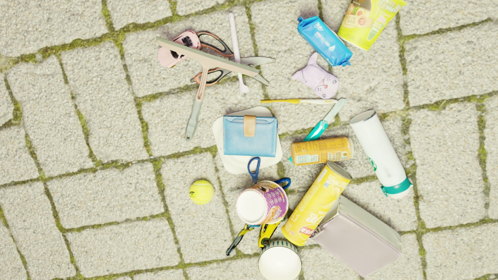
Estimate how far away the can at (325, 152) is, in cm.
87.8
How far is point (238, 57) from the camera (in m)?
0.841
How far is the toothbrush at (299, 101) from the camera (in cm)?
88.0
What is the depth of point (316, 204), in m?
0.836
